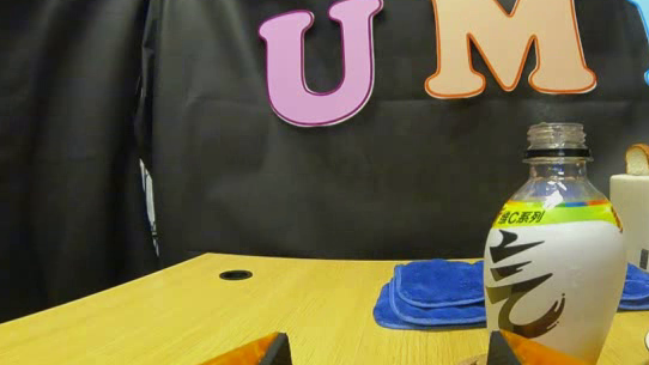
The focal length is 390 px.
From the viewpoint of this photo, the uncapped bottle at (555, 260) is 122 mm away.
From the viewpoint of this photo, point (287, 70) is 690 mm away.
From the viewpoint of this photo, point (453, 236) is 626 mm away.
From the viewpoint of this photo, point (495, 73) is 592 mm away.
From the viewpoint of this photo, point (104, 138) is 677 mm away.
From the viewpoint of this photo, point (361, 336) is 321 mm away.
